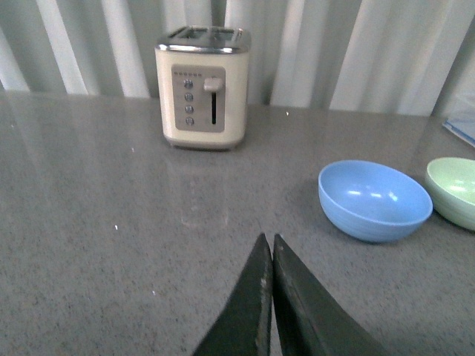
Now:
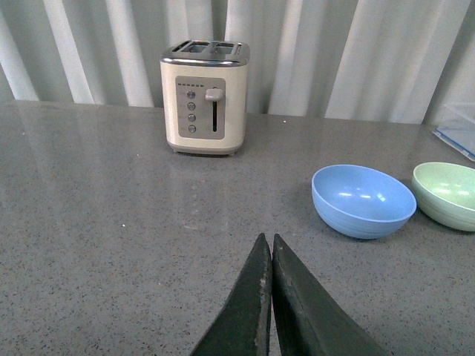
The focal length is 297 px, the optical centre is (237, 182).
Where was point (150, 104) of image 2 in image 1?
[146, 95]
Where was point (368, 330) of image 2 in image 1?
[382, 345]
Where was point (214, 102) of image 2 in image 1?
[213, 93]
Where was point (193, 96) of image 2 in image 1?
[190, 86]
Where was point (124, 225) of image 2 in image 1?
[116, 226]
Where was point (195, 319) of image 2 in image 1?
[192, 333]
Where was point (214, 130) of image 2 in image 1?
[214, 123]
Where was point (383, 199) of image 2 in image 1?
[395, 199]
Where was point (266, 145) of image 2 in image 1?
[268, 139]
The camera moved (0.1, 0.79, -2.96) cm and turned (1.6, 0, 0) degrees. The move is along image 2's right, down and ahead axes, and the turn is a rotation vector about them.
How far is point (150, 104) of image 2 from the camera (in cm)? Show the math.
Same point in image 1: (146, 95)
Lens distortion: small
Without the rotation = (146, 95) rotated by (-1.6, 0, 0) degrees = (147, 104)
Disparity in x = 147 - 150 = -3 px, too small to triangulate
Estimated depth ~ 80.3 cm
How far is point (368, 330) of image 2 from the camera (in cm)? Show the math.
Same point in image 1: (382, 345)
Lens distortion: small
Without the rotation = (382, 345) rotated by (-1.6, 0, 0) degrees = (384, 356)
Disparity in y = 356 - 330 = 26 px
Pixels from centre = 356 - 182 = 174 px
Depth = (focal length * move down - pixels from centre * move ahead) / disparity = (297 * 0.79 - 174 * (-2.96)) / 26 = (234.63 - (-515.04)) / 26 = 749.67 / 26 = 28.8 cm
